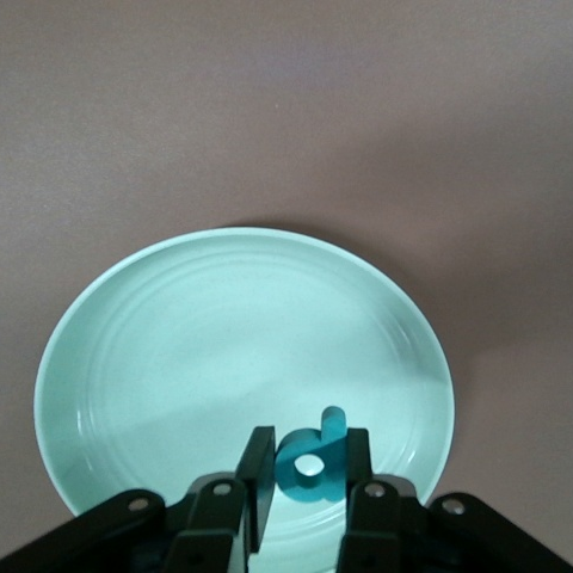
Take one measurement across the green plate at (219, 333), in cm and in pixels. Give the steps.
Physical size ~ 18.6 cm
Edge pixels: (39, 375), (444, 359)
Size in pixels = sqrt((444 - 39)**2 + (375 - 359)**2) = 405 px
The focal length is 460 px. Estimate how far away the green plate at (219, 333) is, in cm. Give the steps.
Distance = focal length * physical size / size in pixels = 460 * 18.6 / 405 = 21.1 cm
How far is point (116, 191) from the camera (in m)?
0.212
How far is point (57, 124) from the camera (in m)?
0.202
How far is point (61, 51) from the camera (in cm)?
19.4
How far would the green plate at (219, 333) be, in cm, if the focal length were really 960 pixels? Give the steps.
Distance = focal length * physical size / size in pixels = 960 * 18.6 / 405 = 44.1 cm
